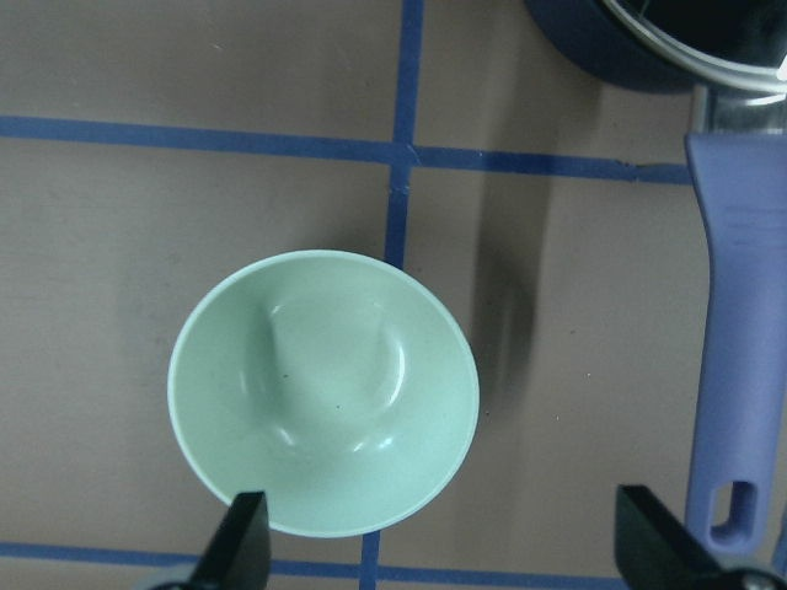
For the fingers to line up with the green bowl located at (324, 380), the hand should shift 5.0 centimetres left.
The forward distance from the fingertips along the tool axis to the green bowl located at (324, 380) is 13.9 centimetres.
